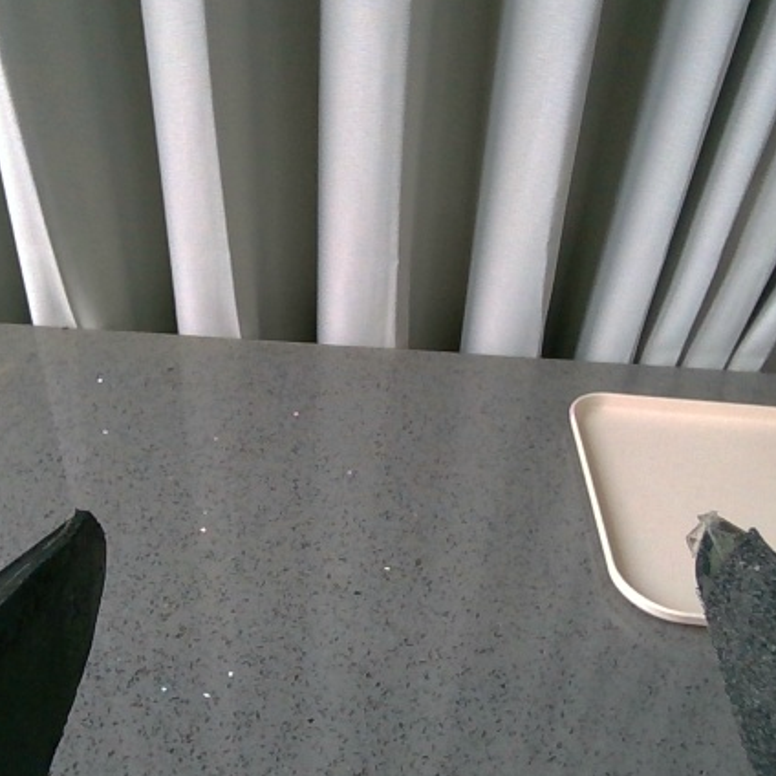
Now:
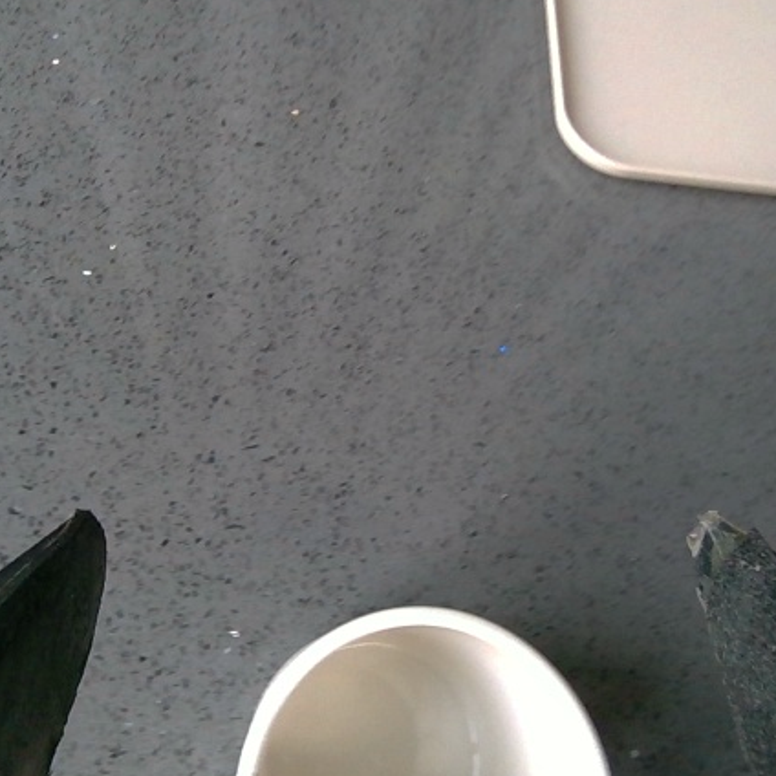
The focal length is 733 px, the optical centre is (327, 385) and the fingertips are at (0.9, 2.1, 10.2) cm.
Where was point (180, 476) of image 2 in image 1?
out of view
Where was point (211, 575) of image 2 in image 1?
out of view
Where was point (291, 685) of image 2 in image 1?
out of view
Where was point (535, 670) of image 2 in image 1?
out of view
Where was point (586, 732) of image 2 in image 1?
out of view
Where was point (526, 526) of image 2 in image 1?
out of view
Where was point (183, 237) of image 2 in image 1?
[291, 667]
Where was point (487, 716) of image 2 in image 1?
out of view
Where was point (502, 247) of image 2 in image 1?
[577, 685]
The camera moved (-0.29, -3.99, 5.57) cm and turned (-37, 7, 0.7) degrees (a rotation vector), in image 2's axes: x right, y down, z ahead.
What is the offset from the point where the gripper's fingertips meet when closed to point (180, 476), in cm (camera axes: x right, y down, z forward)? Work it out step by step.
In image 1: out of view, so can't triangulate
Depth ~ 27.5 cm
Right of the camera = (x - centre x) * depth / focal length = (180 - 327) * 27.5 / 733 = -5.5 cm
Down from the camera = (y - centre y) * depth / focal length = (476 - 385) * 27.5 / 733 = 3.4 cm
From the fingertips = (right, down, depth) - fingertips = (-5.5, 3.4, 27.5) - (0.9, 2.1, 10.2) = (-6.4, 1.3, 17.3) cm
Between the fingers? no
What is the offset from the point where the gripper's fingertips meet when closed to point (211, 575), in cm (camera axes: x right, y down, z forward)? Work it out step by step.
In image 1: out of view, so can't triangulate
Depth ~ 26.5 cm
Right of the camera = (x - centre x) * depth / focal length = (211 - 327) * 26.5 / 733 = -4.2 cm
Down from the camera = (y - centre y) * depth / focal length = (575 - 385) * 26.5 / 733 = 6.9 cm
From the fingertips = (right, down, depth) - fingertips = (-4.2, 6.9, 26.5) - (0.9, 2.1, 10.2) = (-5.1, 4.8, 16.3) cm
Between the fingers? no
